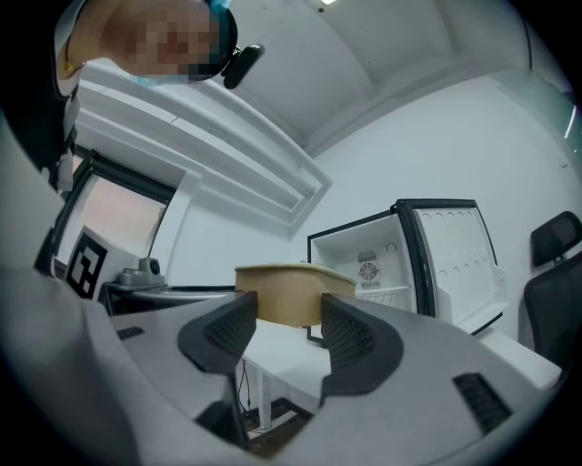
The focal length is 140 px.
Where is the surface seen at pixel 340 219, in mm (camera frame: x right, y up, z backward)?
(367, 72, -987)

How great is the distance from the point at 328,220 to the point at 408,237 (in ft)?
2.44

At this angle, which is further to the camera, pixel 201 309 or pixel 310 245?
pixel 310 245

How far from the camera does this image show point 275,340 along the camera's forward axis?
1.615 feet

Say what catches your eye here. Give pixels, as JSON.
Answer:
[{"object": "fridge door", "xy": [456, 255]}]

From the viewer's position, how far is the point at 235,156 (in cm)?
100.5

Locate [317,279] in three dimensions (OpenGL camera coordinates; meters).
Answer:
(0.023, -0.044, -0.115)

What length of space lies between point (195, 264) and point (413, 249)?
1.03 meters

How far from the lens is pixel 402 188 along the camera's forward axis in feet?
2.31

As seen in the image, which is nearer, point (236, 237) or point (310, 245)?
point (310, 245)

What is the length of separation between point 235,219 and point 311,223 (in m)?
0.64

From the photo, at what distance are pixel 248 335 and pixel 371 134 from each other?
1516 millimetres

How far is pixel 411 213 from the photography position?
0.33 metres

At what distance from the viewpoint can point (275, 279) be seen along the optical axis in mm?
113

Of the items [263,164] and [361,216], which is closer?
[361,216]

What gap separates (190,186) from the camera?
2.511ft

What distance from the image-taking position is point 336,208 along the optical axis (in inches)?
41.22

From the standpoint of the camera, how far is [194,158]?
0.87 m
